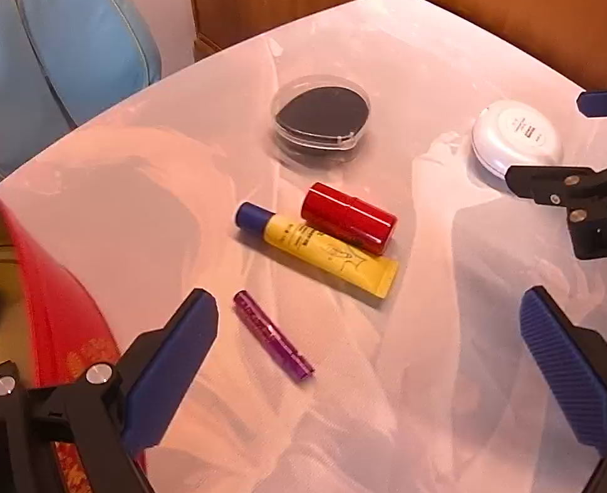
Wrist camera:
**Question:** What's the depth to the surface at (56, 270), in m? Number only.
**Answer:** 0.178

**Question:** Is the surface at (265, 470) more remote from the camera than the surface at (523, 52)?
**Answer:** No

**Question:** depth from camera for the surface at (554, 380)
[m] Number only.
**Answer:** 0.082

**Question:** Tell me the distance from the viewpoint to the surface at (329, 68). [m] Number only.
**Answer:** 0.325

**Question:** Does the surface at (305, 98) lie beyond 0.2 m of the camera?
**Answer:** Yes

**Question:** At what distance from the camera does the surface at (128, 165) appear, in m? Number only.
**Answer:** 0.271

